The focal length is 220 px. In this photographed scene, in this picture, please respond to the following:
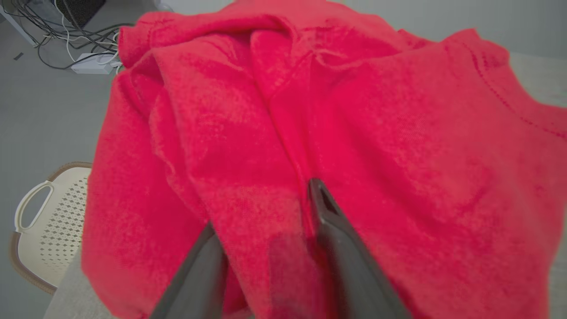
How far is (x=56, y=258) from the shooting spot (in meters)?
0.50

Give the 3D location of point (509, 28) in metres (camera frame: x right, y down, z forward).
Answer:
(0.402, -0.255, 0.358)

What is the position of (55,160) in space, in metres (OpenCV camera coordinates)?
(-0.816, -0.039, 0.740)

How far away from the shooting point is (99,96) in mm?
832

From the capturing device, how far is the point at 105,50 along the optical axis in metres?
0.93

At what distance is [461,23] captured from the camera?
0.38 meters

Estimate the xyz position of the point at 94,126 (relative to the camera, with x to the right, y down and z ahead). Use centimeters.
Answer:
(-69.2, -16.4, 77.3)

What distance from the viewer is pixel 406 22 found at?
1.317 ft

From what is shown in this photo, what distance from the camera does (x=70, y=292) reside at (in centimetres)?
15.6

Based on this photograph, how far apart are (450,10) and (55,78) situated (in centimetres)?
145.3

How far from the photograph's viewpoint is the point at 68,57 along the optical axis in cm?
97.2

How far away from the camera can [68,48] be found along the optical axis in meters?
1.00

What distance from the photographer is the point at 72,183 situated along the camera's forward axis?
515 mm

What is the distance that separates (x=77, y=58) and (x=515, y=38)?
152.3 cm

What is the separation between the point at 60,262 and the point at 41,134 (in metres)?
0.63
